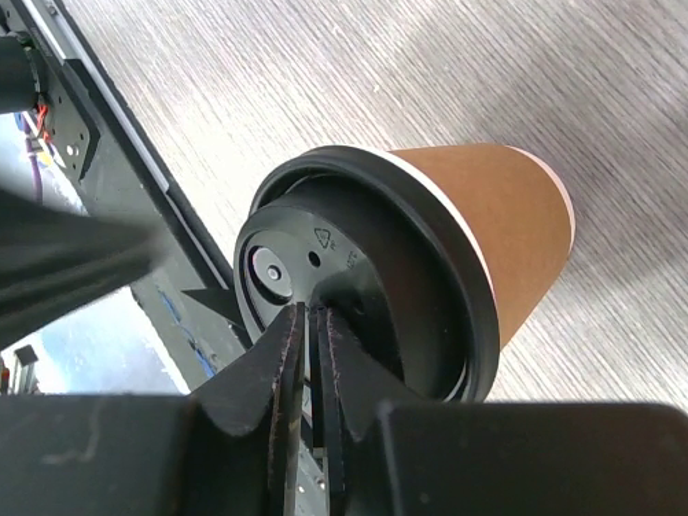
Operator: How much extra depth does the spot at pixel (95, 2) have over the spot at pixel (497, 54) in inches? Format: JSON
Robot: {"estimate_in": 6.7}
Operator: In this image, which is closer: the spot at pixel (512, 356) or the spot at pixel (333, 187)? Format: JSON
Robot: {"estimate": "spot at pixel (333, 187)"}
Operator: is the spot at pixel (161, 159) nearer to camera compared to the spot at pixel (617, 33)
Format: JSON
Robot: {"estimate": false}
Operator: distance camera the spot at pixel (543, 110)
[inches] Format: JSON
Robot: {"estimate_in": 7.7}
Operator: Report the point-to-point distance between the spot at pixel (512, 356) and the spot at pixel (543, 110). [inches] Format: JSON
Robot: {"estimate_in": 4.1}
